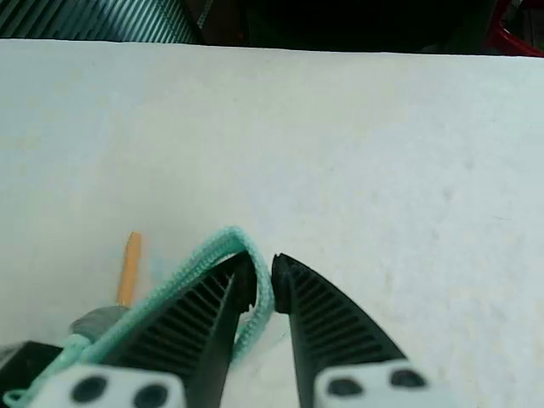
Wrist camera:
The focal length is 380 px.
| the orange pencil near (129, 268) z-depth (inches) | 12.0 |
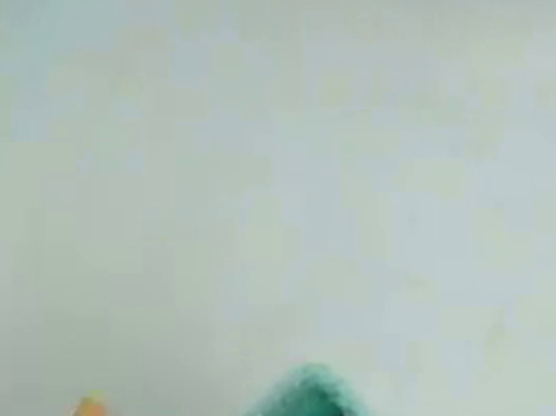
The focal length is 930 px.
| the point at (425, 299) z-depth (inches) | 12.4 |
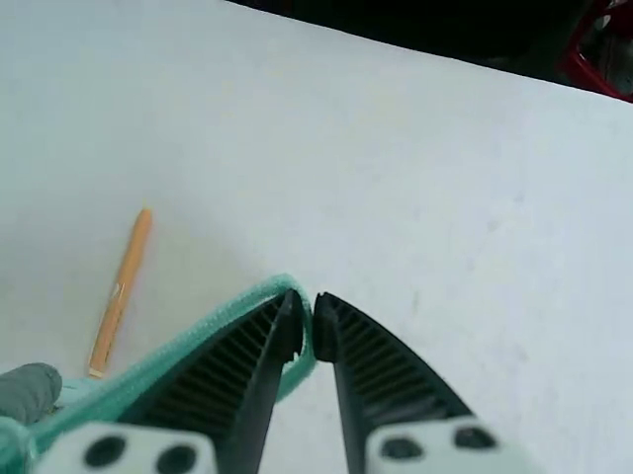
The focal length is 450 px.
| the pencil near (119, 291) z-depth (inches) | 13.1 |
